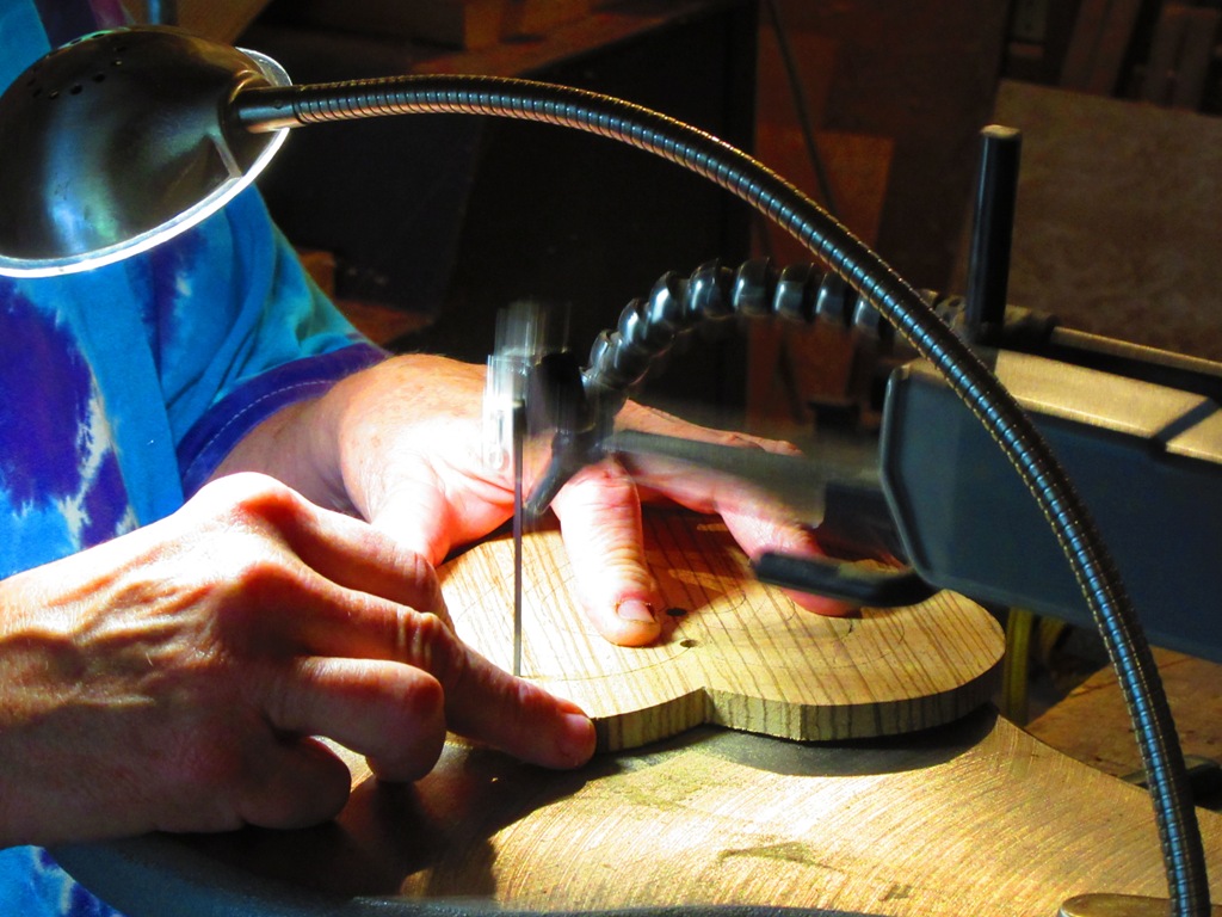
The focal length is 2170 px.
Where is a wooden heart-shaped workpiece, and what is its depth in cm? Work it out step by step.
Position in the image: (724, 644)
Endpoints: (446, 599), (994, 682)
Apparent span = √((994 - 446)² + (682 - 599)²) = 554 px
True span ≈ 17.5 cm
Depth = focal length · true span / apparent span = 2170 · 17.5 / 554 = 68.5 cm
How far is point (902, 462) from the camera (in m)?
0.543
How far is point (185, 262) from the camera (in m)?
0.854
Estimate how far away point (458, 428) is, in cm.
77.7
